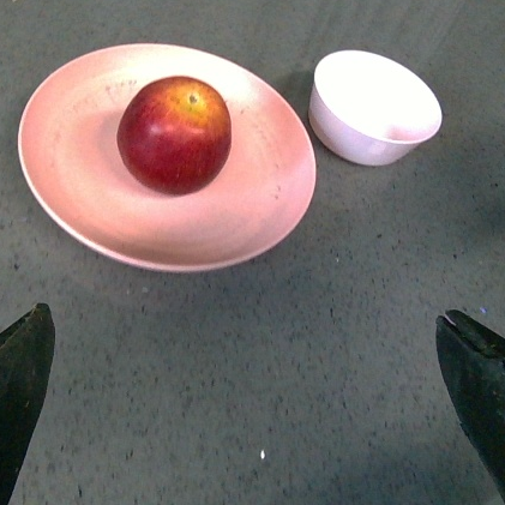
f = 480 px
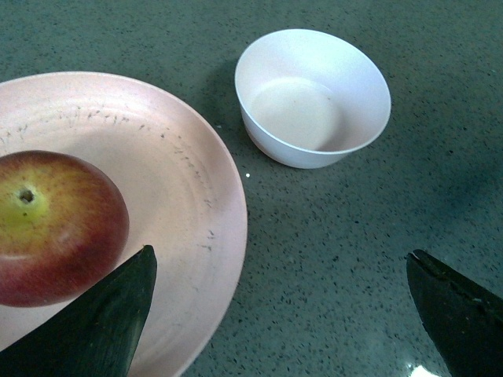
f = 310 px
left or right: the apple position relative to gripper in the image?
left

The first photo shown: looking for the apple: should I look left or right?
left

